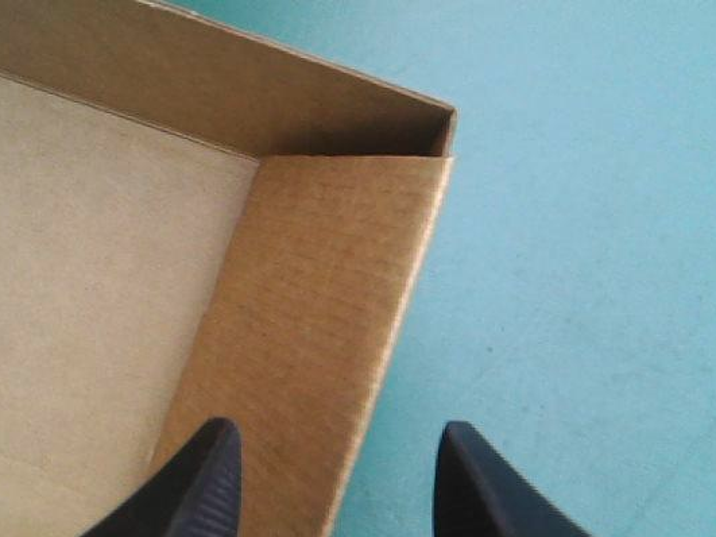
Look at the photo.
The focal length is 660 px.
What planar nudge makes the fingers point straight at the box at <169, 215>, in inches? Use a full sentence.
The horizontal and vertical correction to target the box at <169, 215> is 2.5 inches left and 0.4 inches up.
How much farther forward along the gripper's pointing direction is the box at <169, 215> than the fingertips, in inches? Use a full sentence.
The box at <169, 215> lies ahead of the gripper tips, along the gripper axis, by 5.7 inches.
